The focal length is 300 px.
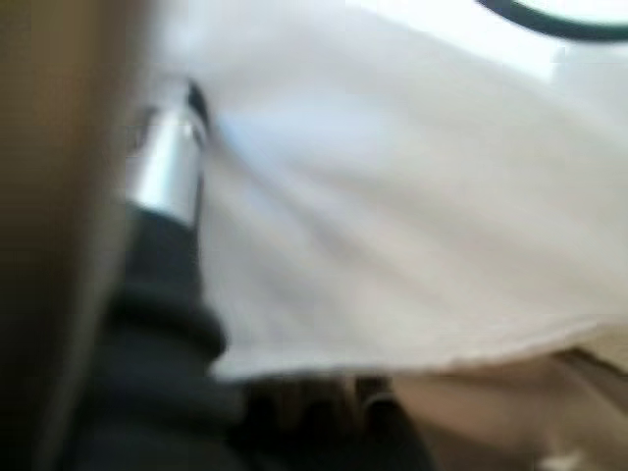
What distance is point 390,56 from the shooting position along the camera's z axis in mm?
122

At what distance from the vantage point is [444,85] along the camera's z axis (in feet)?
0.403

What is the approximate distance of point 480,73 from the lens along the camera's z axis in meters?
0.123

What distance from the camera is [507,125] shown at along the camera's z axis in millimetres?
124

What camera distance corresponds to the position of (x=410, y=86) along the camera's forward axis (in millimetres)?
122

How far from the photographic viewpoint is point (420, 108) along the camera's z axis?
0.122m

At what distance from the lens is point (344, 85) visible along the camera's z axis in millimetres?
121

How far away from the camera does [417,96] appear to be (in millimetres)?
123

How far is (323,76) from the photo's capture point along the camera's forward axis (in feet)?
0.392
